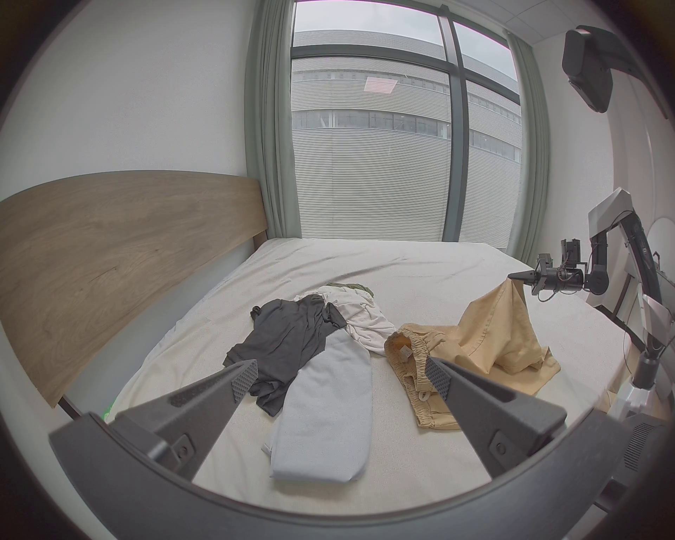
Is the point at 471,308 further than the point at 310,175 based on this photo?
No

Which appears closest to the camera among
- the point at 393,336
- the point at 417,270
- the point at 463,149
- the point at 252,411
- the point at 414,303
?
the point at 252,411

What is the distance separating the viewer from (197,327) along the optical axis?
441 millimetres

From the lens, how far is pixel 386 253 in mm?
1081

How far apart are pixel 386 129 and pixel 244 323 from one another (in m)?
1.645

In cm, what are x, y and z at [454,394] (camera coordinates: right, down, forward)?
(5.4, 5.8, 6.5)

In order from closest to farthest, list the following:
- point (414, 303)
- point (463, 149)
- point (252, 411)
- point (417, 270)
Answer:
point (252, 411) < point (414, 303) < point (417, 270) < point (463, 149)

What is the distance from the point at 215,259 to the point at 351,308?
2.118 ft

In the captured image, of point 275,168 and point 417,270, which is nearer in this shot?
point 417,270

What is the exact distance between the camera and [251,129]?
104.9cm

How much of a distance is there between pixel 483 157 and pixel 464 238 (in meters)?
0.791

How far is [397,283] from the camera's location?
73.7 centimetres

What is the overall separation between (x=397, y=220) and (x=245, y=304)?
1.386m

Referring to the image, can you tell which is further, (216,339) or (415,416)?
(216,339)

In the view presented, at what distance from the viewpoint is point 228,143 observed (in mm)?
871

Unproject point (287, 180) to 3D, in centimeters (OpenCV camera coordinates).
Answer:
(-35.9, -64.0, 120.5)

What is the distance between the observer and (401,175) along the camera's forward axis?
138.5 centimetres

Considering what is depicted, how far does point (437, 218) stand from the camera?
5.035 ft

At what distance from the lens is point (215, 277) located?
0.767 meters

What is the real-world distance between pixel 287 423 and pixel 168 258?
601 millimetres

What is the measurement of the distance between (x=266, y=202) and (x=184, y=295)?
3.125 ft

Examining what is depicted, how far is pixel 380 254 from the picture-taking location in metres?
1.067

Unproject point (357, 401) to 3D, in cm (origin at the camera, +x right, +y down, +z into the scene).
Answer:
(3.8, 24.5, 29.4)
